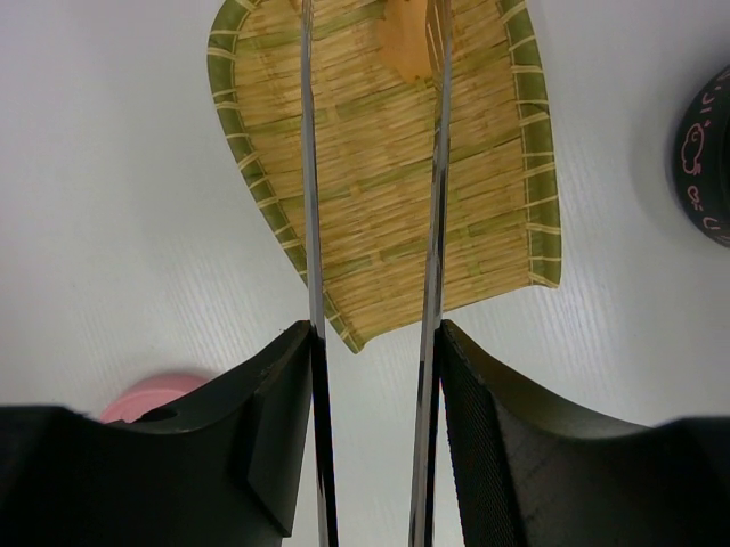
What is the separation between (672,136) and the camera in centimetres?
26.0

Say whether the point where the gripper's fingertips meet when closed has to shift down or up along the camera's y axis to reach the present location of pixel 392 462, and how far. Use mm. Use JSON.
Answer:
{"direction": "down", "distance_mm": 110}

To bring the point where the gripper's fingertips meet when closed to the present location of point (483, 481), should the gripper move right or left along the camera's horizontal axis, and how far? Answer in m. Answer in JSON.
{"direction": "right", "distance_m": 0.021}

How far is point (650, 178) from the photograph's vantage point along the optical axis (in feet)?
0.867

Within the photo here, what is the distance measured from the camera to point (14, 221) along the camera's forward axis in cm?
29.1

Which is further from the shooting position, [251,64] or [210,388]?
[251,64]

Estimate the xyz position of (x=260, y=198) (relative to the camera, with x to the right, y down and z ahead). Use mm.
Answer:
(-61, -41, 245)

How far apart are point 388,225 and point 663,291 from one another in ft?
0.581

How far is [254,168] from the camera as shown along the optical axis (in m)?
0.244

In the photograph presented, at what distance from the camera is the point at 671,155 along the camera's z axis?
0.261m

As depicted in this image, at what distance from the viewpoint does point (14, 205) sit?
0.289 meters

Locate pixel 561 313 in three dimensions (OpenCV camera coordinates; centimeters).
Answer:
(12.1, 2.5, 28.2)

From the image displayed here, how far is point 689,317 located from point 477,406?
10.18 inches

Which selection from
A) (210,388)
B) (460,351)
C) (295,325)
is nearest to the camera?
(210,388)

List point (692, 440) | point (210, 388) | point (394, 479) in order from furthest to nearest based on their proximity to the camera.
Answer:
point (394, 479)
point (210, 388)
point (692, 440)

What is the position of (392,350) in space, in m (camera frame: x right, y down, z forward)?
(0.014, 0.050, 0.292)

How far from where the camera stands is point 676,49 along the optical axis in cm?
25.2

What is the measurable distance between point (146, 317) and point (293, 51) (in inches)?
7.62

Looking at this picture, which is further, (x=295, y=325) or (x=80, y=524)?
(x=295, y=325)

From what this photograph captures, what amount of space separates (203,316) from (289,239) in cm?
9.2

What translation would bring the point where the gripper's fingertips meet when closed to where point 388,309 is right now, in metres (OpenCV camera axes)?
(0.009, 0.001, 0.112)

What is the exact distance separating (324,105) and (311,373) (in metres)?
0.176

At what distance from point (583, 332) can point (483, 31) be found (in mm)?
189

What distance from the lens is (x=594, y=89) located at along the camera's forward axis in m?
0.258

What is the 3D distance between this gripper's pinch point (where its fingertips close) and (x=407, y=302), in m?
0.114

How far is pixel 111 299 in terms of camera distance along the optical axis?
29.6cm

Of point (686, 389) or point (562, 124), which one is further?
point (686, 389)
